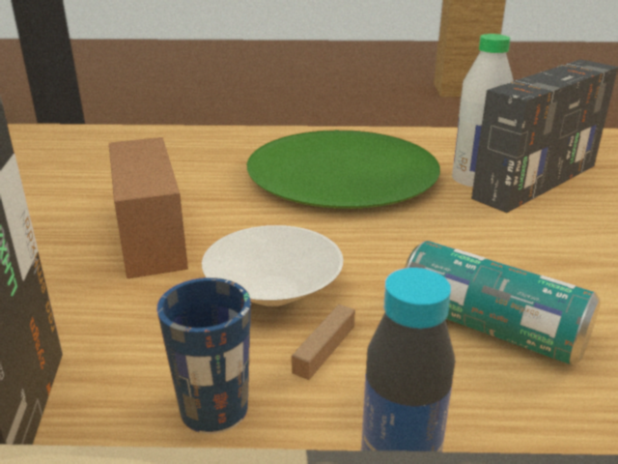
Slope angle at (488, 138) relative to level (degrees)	90 degrees
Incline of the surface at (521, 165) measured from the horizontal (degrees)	90 degrees
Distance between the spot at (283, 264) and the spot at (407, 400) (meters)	0.26 m
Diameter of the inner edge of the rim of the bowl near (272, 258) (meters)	0.11 m
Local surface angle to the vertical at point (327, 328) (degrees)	90 degrees
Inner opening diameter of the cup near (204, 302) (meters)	0.05 m
